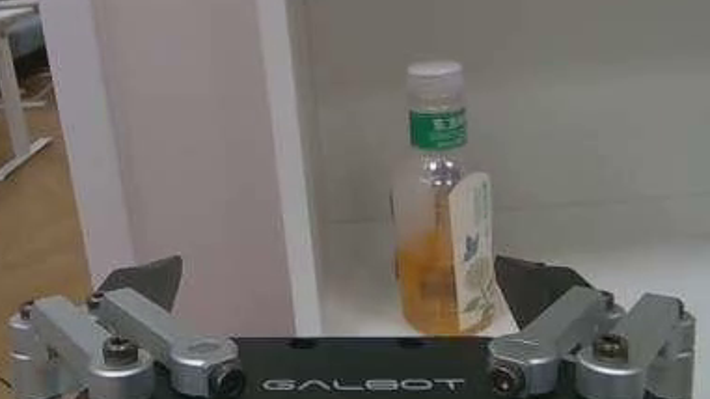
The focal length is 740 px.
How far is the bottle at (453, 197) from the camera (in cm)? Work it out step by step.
Real size ≈ 7.0 cm
Opposite edges: (391, 201), (488, 195)
Size in the image = √((488 - 391)² + (201 - 195)²) = 97 px
Distance from the camera = focal length · real size / size in the image = 740 · 7.0 / 97 = 53.4 cm
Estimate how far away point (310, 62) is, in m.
0.715
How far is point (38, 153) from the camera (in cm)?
365.6
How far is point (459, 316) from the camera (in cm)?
53.0
